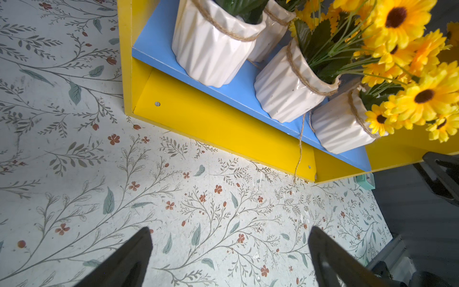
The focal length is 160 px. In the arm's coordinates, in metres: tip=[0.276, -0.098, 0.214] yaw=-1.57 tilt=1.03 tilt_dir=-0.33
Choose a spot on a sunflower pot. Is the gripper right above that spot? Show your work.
Sunflower pot: at (214, 39)
Where the gripper would land: (168, 233)
Offset right in the image ≈ -0.016 m (measured parallel to the ground, though from here the point appears right of the landing spot)
Offset up in the image ≈ 0.170 m
Image right, in the arm's axes = (cos(yaw), sin(yaw)) = (cos(-1.57), sin(-1.57)) = (0.001, -1.000)
Image up, in the arm's axes = (-sin(yaw), cos(yaw)) = (1.000, 0.001)
Move = offset right × image right + offset up × image up = -0.016 × (0.001, -1.000) + 0.170 × (1.000, 0.001) = (0.170, 0.016) m
New position = tip + move = (0.276, -0.098) + (0.170, 0.016) = (0.446, -0.082) m
Distance to move = √(0.170² + 0.016²) = 0.171 m
Lined up (within 0.02 m)? 0.171 ≥ 0.02, so no
